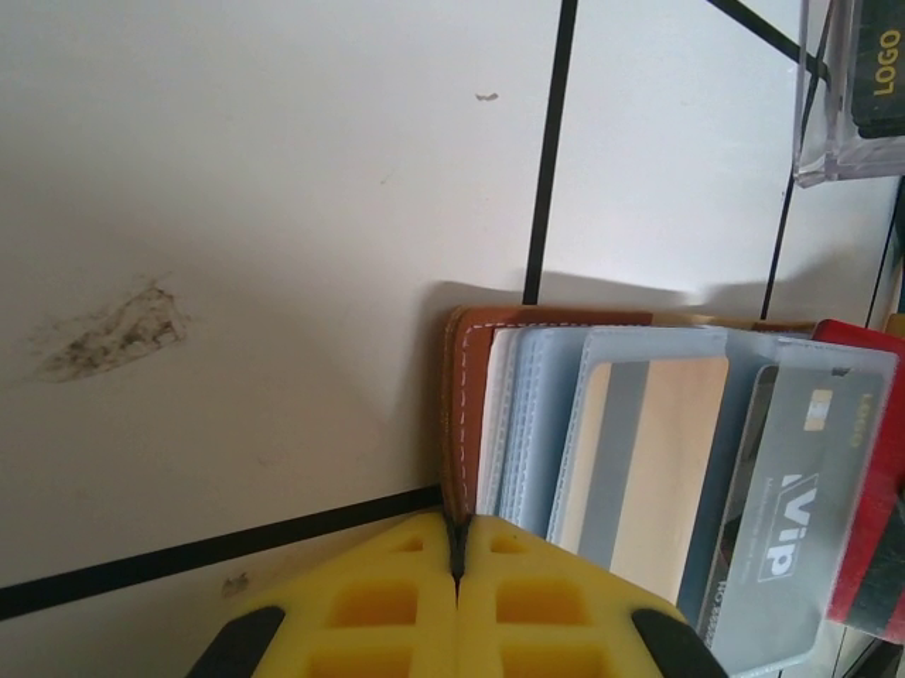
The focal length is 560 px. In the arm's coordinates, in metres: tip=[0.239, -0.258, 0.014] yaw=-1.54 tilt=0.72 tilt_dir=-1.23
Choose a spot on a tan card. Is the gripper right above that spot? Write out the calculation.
Tan card: pixel (654, 466)
Where the gripper would land: (432, 527)
Gap right in the picture ≈ 0.045 m
Gap up in the picture ≈ 0.004 m
Picture right, in the arm's axes = (cos(yaw), sin(yaw)) = (cos(-1.54), sin(-1.54)) = (0.031, -1.000)
Picture up, in the arm's axes = (-sin(yaw), cos(yaw)) = (1.000, 0.031)
Move = gap right · picture right + gap up · picture up = 0.045 · (0.031, -1.000) + 0.004 · (1.000, 0.031) = (0.005, -0.045) m
Target = tip + move = (0.239, -0.258) + (0.005, -0.045) = (0.244, -0.303) m
Distance to move = √(0.005² + (-0.045)²) = 0.045 m
Lined up (within 0.02 m)? 0.045 ≥ 0.02, so no
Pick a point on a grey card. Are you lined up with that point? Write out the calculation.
Grey card: pixel (785, 509)
Where the gripper would land: (432, 527)
Gap right in the picture ≈ 0.094 m
Gap up in the picture ≈ -0.021 m (measured in the arm's xy plane; from this camera angle, the point appears above the landing spot)
Picture right, in the arm's axes = (cos(yaw), sin(yaw)) = (cos(-1.54), sin(-1.54)) = (0.031, -1.000)
Picture up, in the arm's axes = (-sin(yaw), cos(yaw)) = (1.000, 0.031)
Move = gap right · picture right + gap up · picture up = 0.094 · (0.031, -1.000) + (-0.021) · (1.000, 0.031) = (-0.018, -0.095) m
Target = tip + move = (0.239, -0.258) + (-0.018, -0.095) = (0.221, -0.353) m
Distance to move = √((-0.018)² + (-0.095)²) = 0.097 m
Lined up (within 0.02 m)? 0.097 ≥ 0.02, so no
